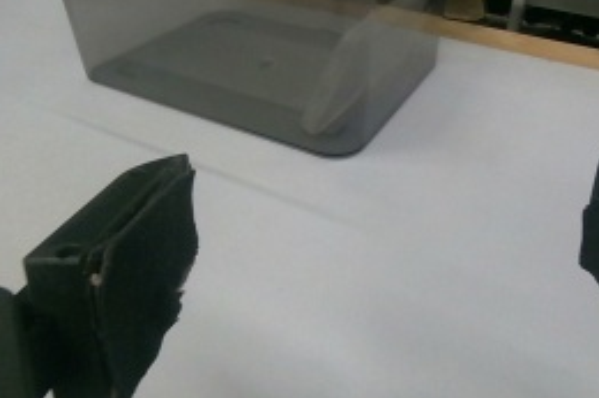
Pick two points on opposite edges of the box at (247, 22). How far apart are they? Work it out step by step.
Actual size ≈ 25.2 cm
Opposite edges: (65, 3), (436, 43)
Apparent size = sqrt((436 - 65)^2 + (43 - 3)^2) = 373 px
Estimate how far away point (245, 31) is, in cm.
26.9
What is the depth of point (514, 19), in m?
1.657
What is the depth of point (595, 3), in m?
1.557
